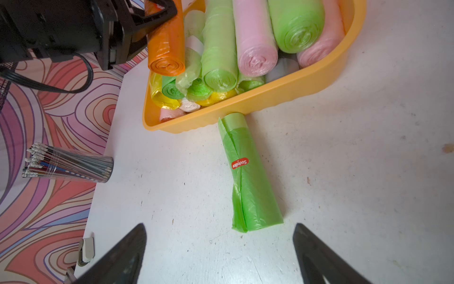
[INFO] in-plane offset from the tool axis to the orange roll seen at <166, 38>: 67 millimeters to the left; 106 millimeters up.
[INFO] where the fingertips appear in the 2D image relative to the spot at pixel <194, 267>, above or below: Above.
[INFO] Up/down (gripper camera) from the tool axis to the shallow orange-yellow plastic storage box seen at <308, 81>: Up.
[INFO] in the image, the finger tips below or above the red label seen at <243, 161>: Below.
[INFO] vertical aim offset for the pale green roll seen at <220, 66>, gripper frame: 77 millimeters up.
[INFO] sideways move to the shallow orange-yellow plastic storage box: 91 millimeters to the right.
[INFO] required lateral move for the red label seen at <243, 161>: Right.
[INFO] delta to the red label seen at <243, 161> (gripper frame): 30 millimeters to the right; 26 millimeters down; 113 millimeters forward.
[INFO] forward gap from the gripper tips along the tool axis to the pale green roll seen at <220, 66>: 158 millimeters.
